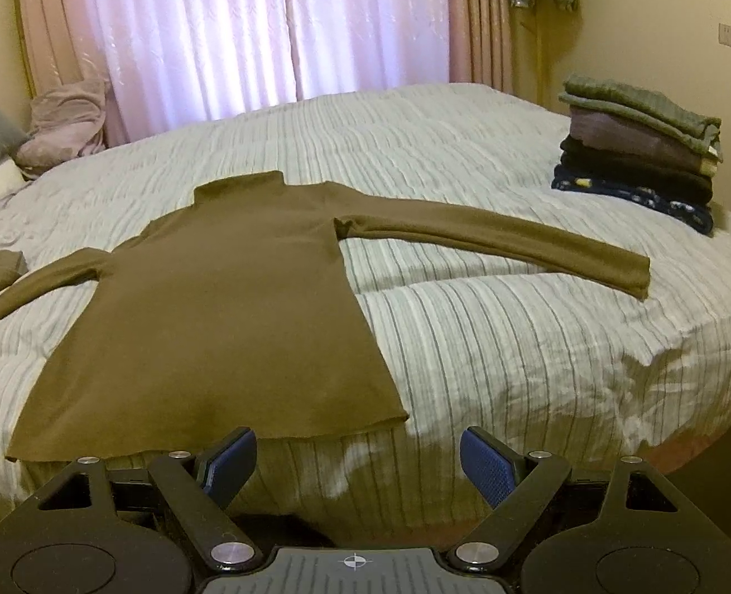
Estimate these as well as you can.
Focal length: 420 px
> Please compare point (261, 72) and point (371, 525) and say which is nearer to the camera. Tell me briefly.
Point (371, 525) is the nearer one.
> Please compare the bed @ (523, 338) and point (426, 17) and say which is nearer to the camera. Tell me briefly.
The bed @ (523, 338) is the nearer one.
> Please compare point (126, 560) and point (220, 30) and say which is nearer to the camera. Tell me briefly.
Point (126, 560) is the nearer one.
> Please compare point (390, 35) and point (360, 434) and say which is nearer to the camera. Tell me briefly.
Point (360, 434) is the nearer one.
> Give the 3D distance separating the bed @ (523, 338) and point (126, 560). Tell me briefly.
That's roughly 349 mm.
